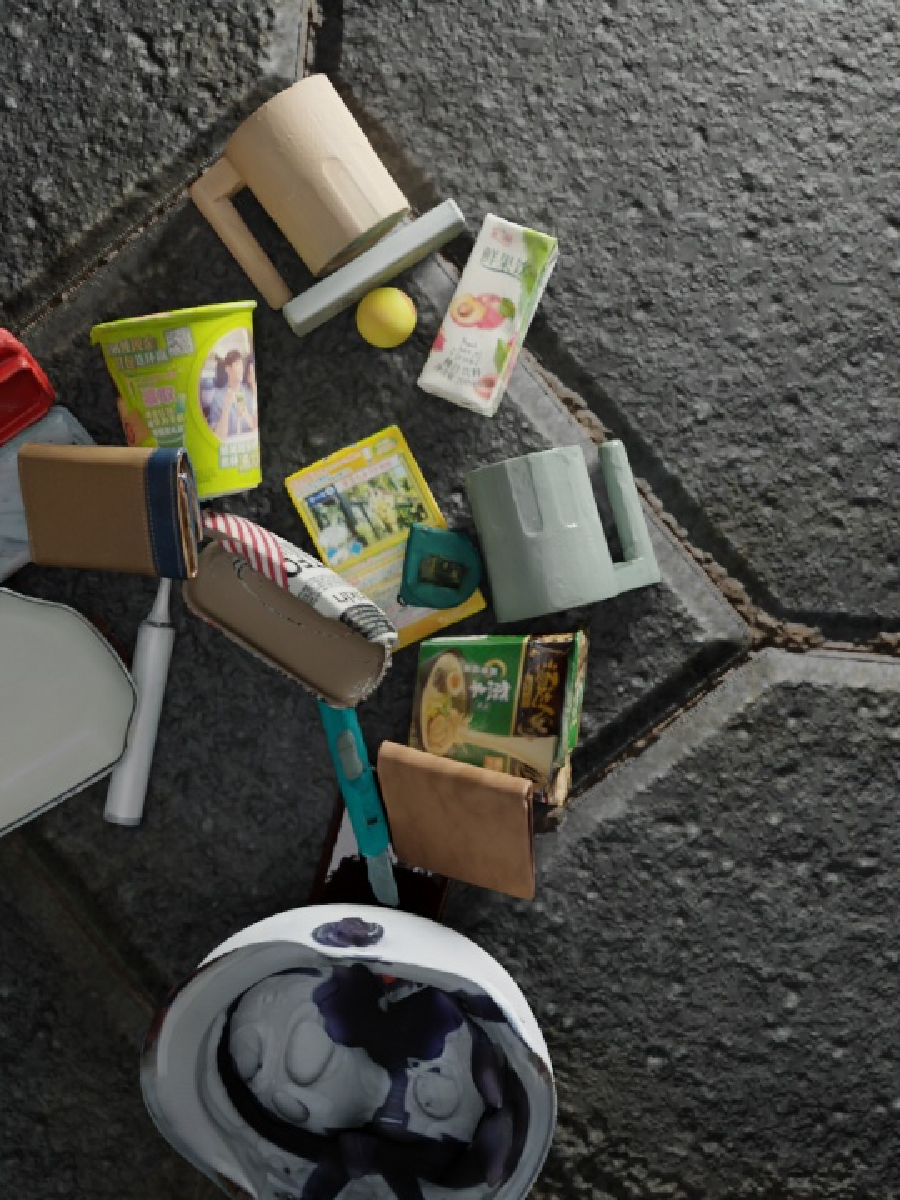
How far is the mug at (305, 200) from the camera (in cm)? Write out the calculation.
Opposite edges: (223, 244), (368, 138)
True span parallel to the image plane: about 12.0 cm
Apparent span = sqrt((368 - 223)^2 + (244 - 138)^2) = 180 px
Focal length: about 1530 px
Depth = focal length * true span / apparent span = 1530 * 12.0 / 180 = 102.0 cm
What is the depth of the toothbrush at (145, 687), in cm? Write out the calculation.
Opposite edges: (166, 579), (120, 826)
True span parallel to the image plane: about 17.4 cm
Apparent span = sqrt((166 - 120)^2 + (826 - 579)^2) = 251 px
Depth = focal length * true span / apparent span = 1530 * 17.4 / 251 = 106.1 cm
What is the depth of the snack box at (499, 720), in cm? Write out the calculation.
Opposite edges: (411, 719), (580, 719)
True span parallel to the image plane: about 11.2 cm
Apparent span = 580 - 411 = 169 px
Depth = focal length * true span / apparent span = 1530 * 11.2 / 169 = 101.4 cm
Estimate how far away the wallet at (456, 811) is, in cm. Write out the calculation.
Opposite edges: (383, 742), (532, 898)
True span parallel to the image plane: about 14.0 cm
Apparent span = sqrt((532 - 383)^2 + (898 - 742)^2) = 216 px
Depth = focal length * true span / apparent span = 1530 * 14.0 / 216 = 99.2 cm
